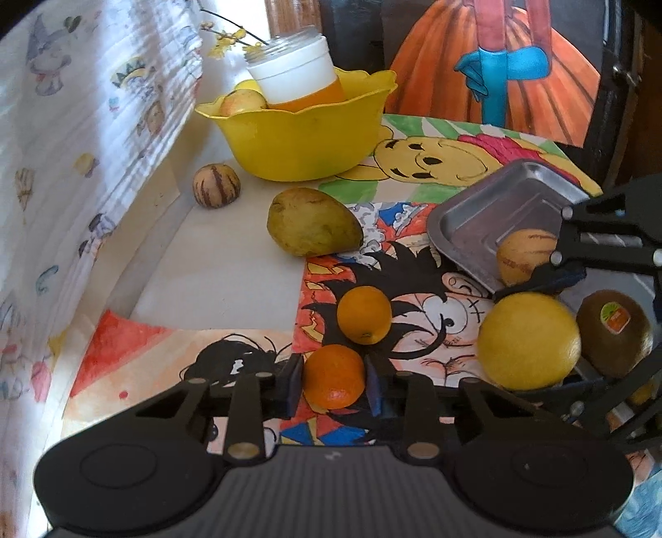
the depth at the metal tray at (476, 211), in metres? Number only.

0.252

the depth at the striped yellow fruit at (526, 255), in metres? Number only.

0.165

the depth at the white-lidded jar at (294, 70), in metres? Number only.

0.227

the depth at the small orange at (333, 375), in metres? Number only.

0.140

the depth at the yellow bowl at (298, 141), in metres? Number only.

0.252

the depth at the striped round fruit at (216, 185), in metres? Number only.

0.285

